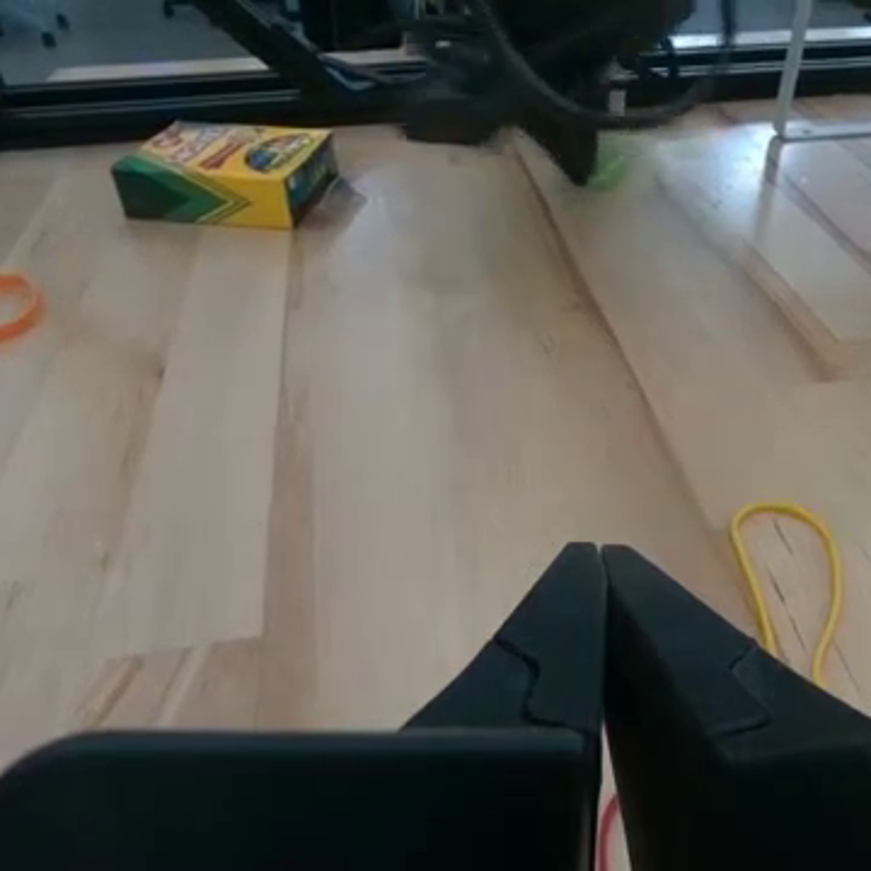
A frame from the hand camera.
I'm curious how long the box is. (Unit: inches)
4.4
